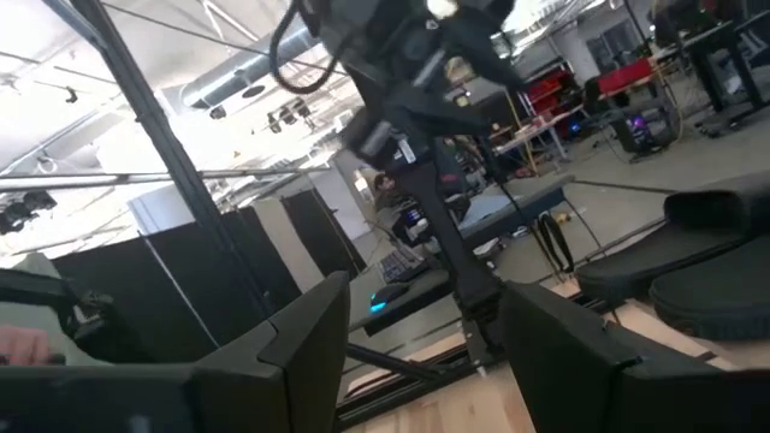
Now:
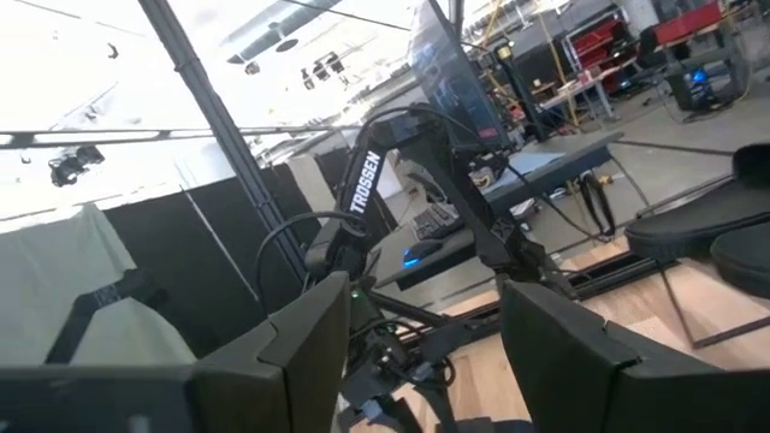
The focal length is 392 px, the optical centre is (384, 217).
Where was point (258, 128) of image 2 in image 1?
[223, 171]
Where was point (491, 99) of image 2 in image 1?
[452, 143]
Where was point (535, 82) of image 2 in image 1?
[494, 126]
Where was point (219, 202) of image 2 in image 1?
[180, 248]
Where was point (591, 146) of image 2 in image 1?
[546, 188]
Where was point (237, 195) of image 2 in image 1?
[199, 240]
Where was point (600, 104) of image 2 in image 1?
[555, 146]
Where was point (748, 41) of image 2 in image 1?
[676, 92]
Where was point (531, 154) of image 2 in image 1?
[491, 196]
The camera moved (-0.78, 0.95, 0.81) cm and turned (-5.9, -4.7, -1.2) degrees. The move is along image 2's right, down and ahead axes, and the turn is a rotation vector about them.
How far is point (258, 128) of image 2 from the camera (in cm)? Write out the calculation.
Match in image 1: (223, 171)
Lens distortion: small
Without the rotation = (223, 171) rotated by (5.9, 4.7, 1.2) degrees = (258, 128)
Disparity in x = 258 - 258 = 0 px, too small to triangulate
Depth by eye: about 428.7 cm
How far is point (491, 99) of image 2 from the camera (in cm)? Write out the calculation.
Match in image 1: (452, 143)
Lens distortion: small
Without the rotation = (452, 143) rotated by (5.9, 4.7, 1.2) degrees = (490, 100)
Disparity in x = 490 - 491 = -1 px, too small to triangulate
Depth by eye: about 94.6 cm
